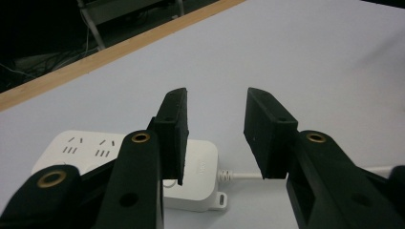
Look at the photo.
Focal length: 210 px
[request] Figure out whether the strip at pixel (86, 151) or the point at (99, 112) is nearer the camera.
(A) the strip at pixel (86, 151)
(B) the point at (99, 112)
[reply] (A) the strip at pixel (86, 151)
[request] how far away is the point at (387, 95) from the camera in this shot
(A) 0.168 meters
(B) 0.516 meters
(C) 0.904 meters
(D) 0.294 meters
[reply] (D) 0.294 meters
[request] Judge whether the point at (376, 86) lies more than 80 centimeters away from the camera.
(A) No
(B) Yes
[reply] (A) No
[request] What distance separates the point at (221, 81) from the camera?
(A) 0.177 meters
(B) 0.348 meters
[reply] (B) 0.348 meters
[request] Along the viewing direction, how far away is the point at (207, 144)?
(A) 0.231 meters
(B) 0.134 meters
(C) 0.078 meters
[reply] (A) 0.231 meters
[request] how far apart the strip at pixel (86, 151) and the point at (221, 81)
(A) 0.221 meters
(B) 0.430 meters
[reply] (A) 0.221 meters
